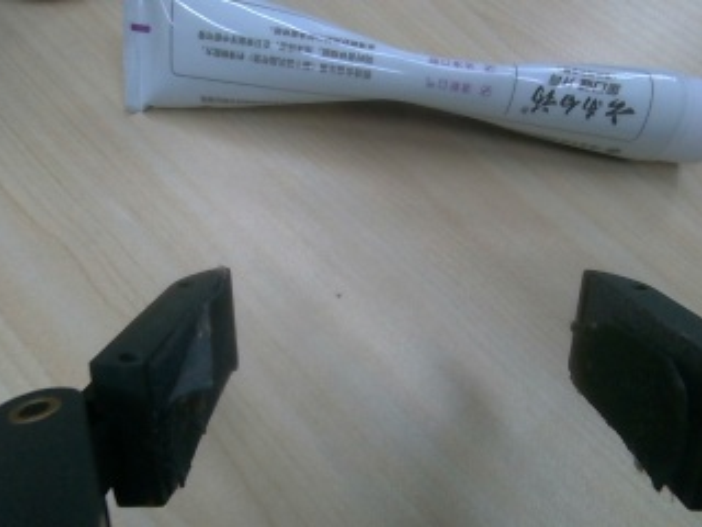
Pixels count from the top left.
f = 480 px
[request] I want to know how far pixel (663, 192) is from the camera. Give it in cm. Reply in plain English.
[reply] The estimated depth of pixel (663, 192) from the camera is 17.1 centimetres.
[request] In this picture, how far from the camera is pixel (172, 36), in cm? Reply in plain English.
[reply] The camera depth at pixel (172, 36) is 14.8 centimetres.
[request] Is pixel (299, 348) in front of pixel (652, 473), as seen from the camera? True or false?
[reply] false
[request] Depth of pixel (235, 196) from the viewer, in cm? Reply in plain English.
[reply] The distance from the camera to pixel (235, 196) is 15.3 centimetres.
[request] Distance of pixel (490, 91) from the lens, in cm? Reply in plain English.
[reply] The estimated depth of pixel (490, 91) from the camera is 14.4 centimetres.
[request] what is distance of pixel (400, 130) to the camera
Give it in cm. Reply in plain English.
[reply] The depth of pixel (400, 130) is 17.0 centimetres.
